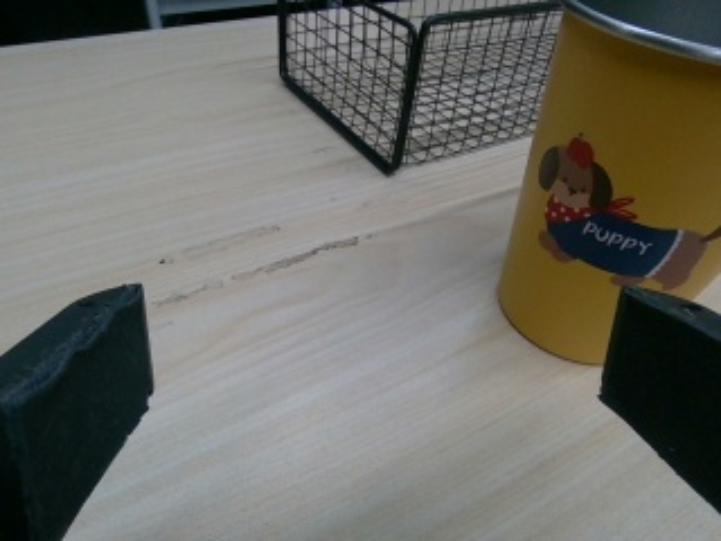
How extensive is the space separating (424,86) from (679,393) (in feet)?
1.068

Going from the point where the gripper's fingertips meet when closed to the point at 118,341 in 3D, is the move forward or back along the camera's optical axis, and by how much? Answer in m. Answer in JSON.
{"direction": "back", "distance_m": 0.039}

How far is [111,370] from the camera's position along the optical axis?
72 millimetres

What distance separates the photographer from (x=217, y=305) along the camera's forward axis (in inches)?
7.44

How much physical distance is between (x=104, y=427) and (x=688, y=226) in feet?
0.467

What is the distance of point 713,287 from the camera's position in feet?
0.721

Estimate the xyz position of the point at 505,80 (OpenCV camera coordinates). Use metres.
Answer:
(0.113, -0.150, 0.389)

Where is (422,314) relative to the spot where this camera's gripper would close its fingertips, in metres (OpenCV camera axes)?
(0.020, 0.011, 0.081)

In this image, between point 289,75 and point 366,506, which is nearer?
point 366,506

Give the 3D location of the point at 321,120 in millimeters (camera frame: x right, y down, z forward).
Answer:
(-26, -97, 313)

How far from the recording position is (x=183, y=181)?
252 millimetres

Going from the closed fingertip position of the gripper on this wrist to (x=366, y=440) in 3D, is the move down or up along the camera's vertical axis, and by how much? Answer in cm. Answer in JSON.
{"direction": "down", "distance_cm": 4.7}

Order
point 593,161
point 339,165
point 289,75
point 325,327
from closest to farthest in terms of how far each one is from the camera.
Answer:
point 593,161 → point 325,327 → point 339,165 → point 289,75

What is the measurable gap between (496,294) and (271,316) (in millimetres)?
93

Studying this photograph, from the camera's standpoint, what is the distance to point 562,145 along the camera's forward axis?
5.60 inches

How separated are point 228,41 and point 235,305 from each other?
31.4 cm

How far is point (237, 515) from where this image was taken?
0.132m

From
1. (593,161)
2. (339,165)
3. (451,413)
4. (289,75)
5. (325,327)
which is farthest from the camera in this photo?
(289,75)

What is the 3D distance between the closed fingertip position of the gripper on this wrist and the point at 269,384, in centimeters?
7.0

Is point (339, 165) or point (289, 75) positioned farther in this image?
point (289, 75)

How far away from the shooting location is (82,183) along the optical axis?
0.244 metres

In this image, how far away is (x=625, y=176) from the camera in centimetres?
13.0

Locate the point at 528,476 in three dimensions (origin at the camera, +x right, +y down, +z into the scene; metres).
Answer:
(0.050, 0.061, 0.148)

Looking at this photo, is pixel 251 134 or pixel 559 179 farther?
pixel 251 134

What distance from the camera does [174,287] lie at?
194 millimetres

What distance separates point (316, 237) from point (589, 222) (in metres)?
0.118

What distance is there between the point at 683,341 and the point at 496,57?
1.326 ft
